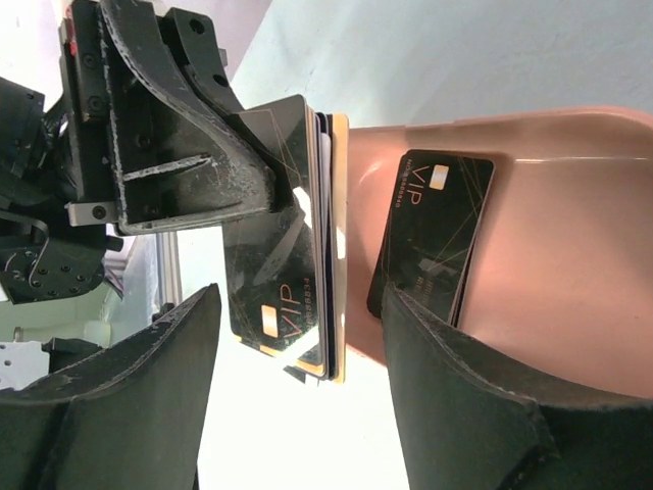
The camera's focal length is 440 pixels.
### Assess if the surface at x=93, y=124 is at a larger distance from the camera than the surface at x=31, y=116. Reply YES or NO.
NO

### Who's closer to the camera, the surface at x=252, y=60 or the surface at x=589, y=163?
the surface at x=589, y=163

### what's the real distance the surface at x=252, y=60 to the surface at x=367, y=144
Answer in meters.
0.259 meters

### Which lies at a shorter distance from the camera: the surface at x=109, y=398 or the surface at x=367, y=144?
the surface at x=109, y=398

### How far is it from the surface at x=589, y=163 over to the surface at x=109, y=398? Answer in meters.
0.166 meters

### From the camera, how far is the surface at x=149, y=374? Answer in meters.
0.077 meters

